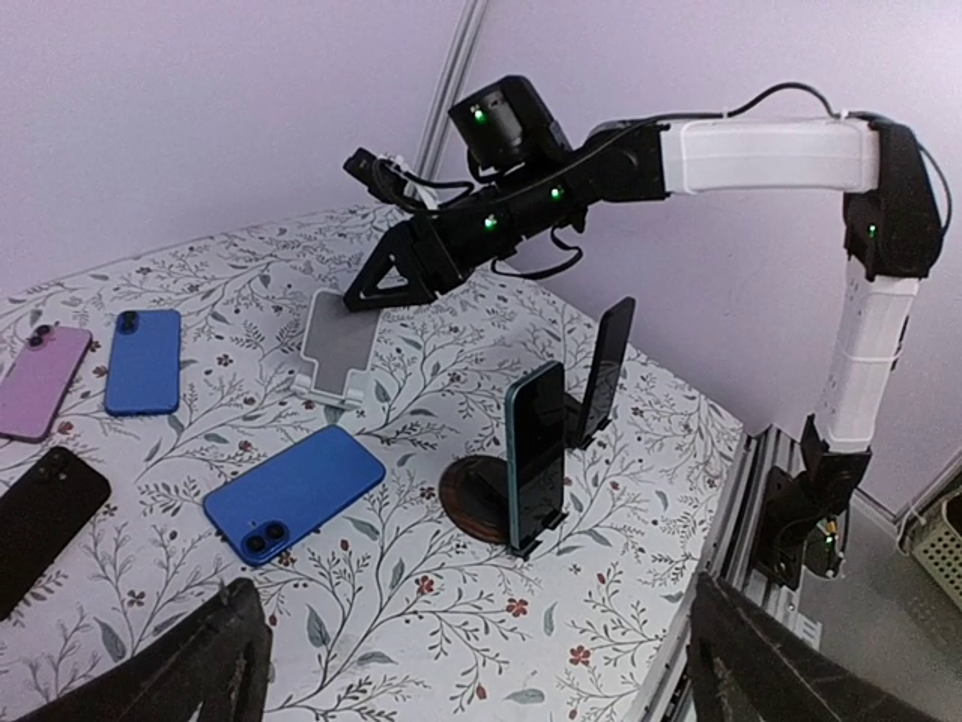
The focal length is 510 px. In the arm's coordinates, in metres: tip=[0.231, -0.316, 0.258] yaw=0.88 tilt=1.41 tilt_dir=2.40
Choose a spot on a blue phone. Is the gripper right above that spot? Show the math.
Blue phone: at (305, 485)
Going straight down, the gripper lands: below the image
Gap right in the image ≈ -0.061 m
Gap up in the image ≈ 0.203 m
Image right, in the arm's axes = (cos(yaw), sin(yaw)) = (cos(0.88), sin(0.88)) = (0.637, 0.771)
Image up, in the arm's axes = (-sin(yaw), cos(yaw)) = (-0.771, 0.637)
Move = gap right · image right + gap up · image up = -0.061 · (0.637, 0.771) + 0.203 · (-0.771, 0.637) = (-0.195, 0.082) m
Goal = tip + move = (0.231, -0.316) + (-0.195, 0.082) = (0.036, -0.234) m
Length of the move = √((-0.195)² + 0.082²) = 0.212 m
Lined up (within 0.02 m)? 0.212 ≥ 0.02, so no
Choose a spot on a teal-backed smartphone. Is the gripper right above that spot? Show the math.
Teal-backed smartphone: at (535, 397)
Going straight down, the gripper lands: below the image
Gap right in the image ≈ 0.084 m
Gap up in the image ≈ 0.233 m
Image right, in the arm's axes = (cos(yaw), sin(yaw)) = (cos(0.88), sin(0.88)) = (0.637, 0.771)
Image up, in the arm's axes = (-sin(yaw), cos(yaw)) = (-0.771, 0.637)
Move = gap right · image right + gap up · image up = 0.084 · (0.637, 0.771) + 0.233 · (-0.771, 0.637) = (-0.126, 0.213) m
Goal = tip + move = (0.231, -0.316) + (-0.126, 0.213) = (0.105, -0.103) m
Length of the move = √((-0.126)² + 0.213²) = 0.247 m
Lined up (within 0.02 m)? 0.247 ≥ 0.02, so no
